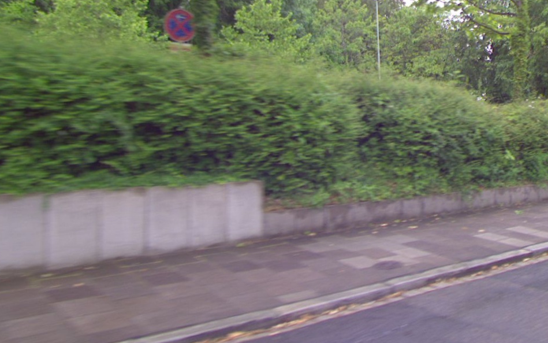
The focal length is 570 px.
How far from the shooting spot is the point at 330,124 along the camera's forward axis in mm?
7963

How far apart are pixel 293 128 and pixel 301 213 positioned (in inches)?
43.3

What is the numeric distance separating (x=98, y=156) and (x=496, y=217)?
19.3 feet

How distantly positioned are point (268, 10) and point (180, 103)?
37452 millimetres

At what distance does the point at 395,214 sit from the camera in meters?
8.73

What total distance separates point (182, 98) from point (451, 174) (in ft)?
17.1

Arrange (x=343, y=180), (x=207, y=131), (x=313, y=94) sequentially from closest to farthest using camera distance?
(x=207, y=131) → (x=313, y=94) → (x=343, y=180)

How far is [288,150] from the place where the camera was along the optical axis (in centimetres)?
774

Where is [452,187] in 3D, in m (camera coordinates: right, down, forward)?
(3.08, 0.28, 9.60)

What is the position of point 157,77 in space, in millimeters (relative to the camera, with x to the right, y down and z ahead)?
(-1329, -1054, 6886)

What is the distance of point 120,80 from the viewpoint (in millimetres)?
6560

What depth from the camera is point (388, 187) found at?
28.9 feet

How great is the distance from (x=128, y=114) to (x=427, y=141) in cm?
501

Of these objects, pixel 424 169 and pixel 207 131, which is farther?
pixel 424 169

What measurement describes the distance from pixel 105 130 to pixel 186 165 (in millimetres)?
1055

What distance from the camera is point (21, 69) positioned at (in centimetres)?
618

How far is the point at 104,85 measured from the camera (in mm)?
6537

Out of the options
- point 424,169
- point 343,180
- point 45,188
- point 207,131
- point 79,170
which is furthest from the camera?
point 424,169

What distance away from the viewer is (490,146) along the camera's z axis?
10.1 metres

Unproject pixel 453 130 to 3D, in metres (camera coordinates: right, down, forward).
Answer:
(3.07, -0.67, 9.47)

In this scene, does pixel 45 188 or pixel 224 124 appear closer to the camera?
pixel 45 188

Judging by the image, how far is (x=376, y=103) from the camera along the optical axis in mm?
9752

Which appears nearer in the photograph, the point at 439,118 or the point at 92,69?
the point at 92,69
